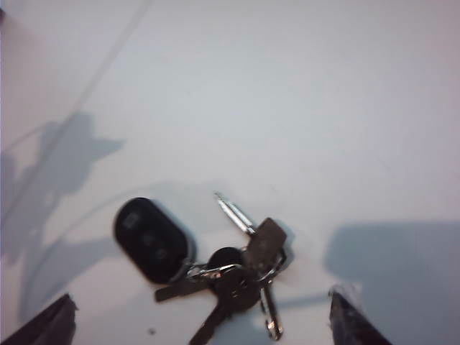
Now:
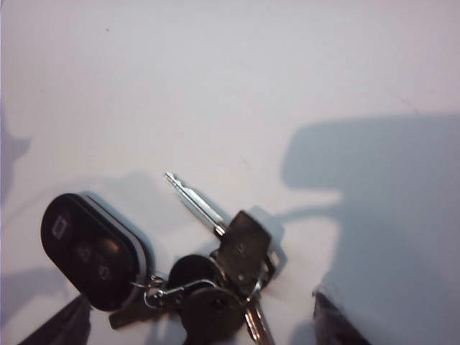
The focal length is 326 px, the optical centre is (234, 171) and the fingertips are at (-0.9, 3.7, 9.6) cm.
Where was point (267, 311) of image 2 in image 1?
[276, 292]
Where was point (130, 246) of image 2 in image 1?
[183, 237]
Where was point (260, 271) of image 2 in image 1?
[275, 261]
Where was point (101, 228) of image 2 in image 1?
[165, 223]
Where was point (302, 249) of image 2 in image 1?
[306, 250]
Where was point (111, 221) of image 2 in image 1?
[171, 219]
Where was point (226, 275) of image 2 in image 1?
[250, 263]
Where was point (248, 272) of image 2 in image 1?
[266, 261]
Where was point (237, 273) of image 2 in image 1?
[259, 262]
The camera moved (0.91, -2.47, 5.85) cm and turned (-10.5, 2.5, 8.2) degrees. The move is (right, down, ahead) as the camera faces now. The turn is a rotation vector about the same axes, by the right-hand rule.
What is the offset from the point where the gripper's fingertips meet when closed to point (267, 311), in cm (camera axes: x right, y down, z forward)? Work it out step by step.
Same point in image 1: (276, 292)
Lens distortion: small
Corrected for the turn = (276, 292) rotated by (10.5, -2.5, -8.2) degrees = (272, 222)
Parallax in y = 222 - 311 = -89 px
Pixels from centre = 222 - 171 = 51 px
Depth = (focal length * move down - pixels from centre * move ahead) / parallax = (326 * (-2.47) - 51 * 5.85) / (-89) = (-805.22 - 298.35) / (-89) = -1103.57 / (-89) = 12.4 cm
Right of the camera = (x - centre x) * depth / focal length = (267 - 234) * 12.4 / 326 = 1.3 cm
Down from the camera = (y - centre y) * depth / focal length = (311 - 171) * 12.4 / 326 = 5.3 cm
From the fingertips = (right, down, depth) - fingertips = (1.3, 5.3, 12.4) - (-0.9, 3.7, 9.6) = (2.2, 1.6, 2.8) cm
Would the fingertips close on that exact spot? no
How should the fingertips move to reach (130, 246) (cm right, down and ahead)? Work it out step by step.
Same point in image 1: (183, 237)
Lens distortion: small
Corrected for the turn = (183, 237) rotated by (10.5, -2.5, -8.2) degrees = (175, 184)
Parallax in y = 184 - 246 = -62 px
Pixels from centre = 184 - 171 = 13 px
Depth = (focal length * move down - pixels from centre * move ahead) / parallax = (326 * (-2.47) - 13 * 5.85) / (-62) = (-805.22 - 76.05) / (-62) = -881.27 / (-62) = 14.2 cm
Right of the camera = (x - centre x) * depth / focal length = (130 - 234) * 14.2 / 326 = -4.5 cm
Down from the camera = (y - centre y) * depth / focal length = (246 - 171) * 14.2 / 326 = 3.3 cm
From the fingertips = (right, down, depth) - fingertips = (-4.5, 3.3, 14.2) - (-0.9, 3.7, 9.6) = (-3.6, -0.4, 4.6) cm
Would the fingertips close on that exact spot? no
